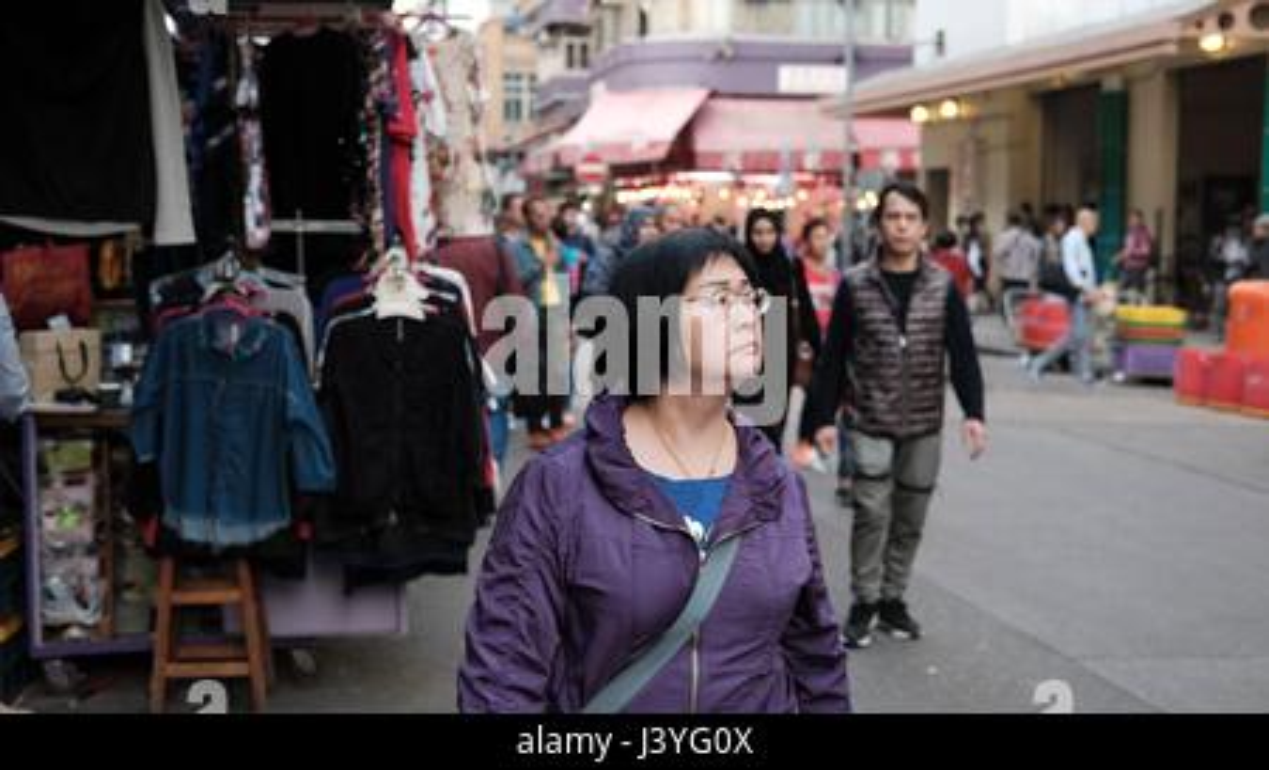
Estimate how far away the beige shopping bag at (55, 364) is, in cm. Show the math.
Edge pixels: (21, 355), (102, 355)
Real size ~ 31.5 cm
Size in pixels = 102 - 21 = 81 px
Focal length ~ 1670 px
Distance from the camera = focal length * real size / size in pixels = 1670 * 31.5 / 81 = 649.4 cm
